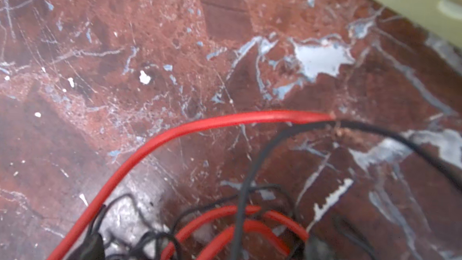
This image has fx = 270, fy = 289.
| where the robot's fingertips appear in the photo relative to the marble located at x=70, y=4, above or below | below |
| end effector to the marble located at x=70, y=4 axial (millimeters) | 89 |
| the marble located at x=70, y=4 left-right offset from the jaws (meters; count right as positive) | -0.069 |
